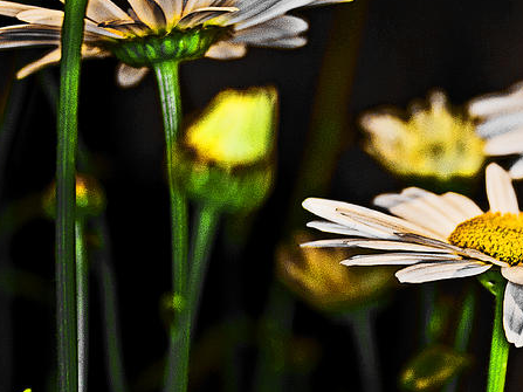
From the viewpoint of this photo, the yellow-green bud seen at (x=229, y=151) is 17.6 centimeters away.
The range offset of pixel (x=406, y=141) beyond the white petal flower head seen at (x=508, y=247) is 9.0 centimeters.
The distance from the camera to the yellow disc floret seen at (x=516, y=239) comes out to 17.8 centimeters.
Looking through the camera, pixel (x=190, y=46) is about 17.7 centimeters away.
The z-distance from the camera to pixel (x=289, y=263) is 27.2 centimeters.
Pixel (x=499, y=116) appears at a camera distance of 23.9 centimeters.
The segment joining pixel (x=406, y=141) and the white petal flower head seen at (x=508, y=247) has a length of 9.3 centimeters.
